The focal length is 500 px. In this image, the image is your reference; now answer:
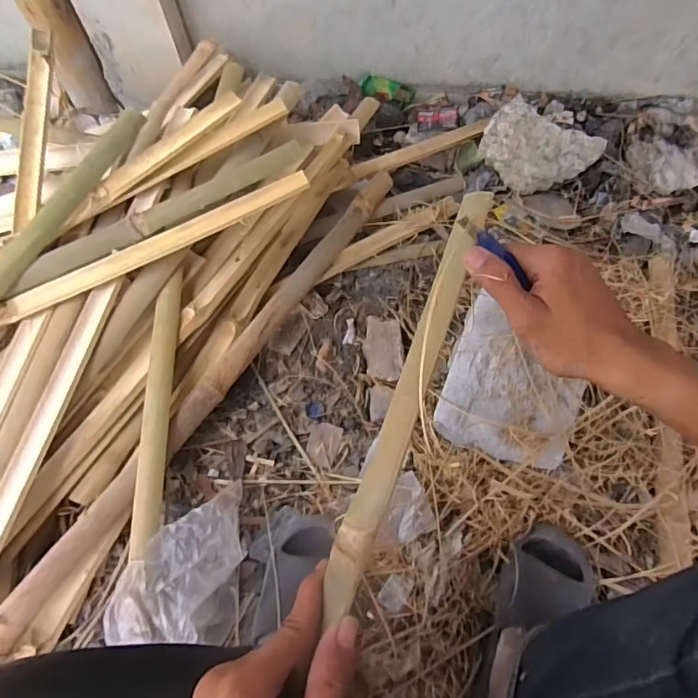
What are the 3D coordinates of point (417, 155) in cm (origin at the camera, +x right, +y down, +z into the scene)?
(14.4, -39.2, 98.5)

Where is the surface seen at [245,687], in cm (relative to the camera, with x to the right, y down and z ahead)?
(-5.2, 17.8, 28.0)

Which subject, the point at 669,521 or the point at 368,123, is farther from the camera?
the point at 368,123

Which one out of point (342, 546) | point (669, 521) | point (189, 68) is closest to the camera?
point (342, 546)

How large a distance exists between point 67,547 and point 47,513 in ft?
0.193

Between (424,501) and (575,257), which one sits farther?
(424,501)

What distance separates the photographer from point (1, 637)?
659 mm

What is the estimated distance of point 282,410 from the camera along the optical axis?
2.720ft

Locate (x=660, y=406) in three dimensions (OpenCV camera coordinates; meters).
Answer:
(0.203, 0.037, 0.310)

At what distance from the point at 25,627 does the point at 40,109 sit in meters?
0.775

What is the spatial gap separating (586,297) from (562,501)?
50.2 centimetres

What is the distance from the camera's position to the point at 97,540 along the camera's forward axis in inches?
28.20

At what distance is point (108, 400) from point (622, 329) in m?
0.689

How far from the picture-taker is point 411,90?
1068mm

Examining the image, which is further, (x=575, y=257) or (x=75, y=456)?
(x=75, y=456)

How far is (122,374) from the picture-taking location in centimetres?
77.2

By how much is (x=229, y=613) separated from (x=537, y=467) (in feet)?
1.541

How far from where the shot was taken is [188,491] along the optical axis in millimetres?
785

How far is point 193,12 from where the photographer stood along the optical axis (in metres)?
0.988

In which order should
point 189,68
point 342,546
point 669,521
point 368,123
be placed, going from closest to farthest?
point 342,546 → point 669,521 → point 189,68 → point 368,123

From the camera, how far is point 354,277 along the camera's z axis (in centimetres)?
93.6

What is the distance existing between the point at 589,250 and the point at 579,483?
1.470ft

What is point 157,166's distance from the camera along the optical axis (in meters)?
0.792
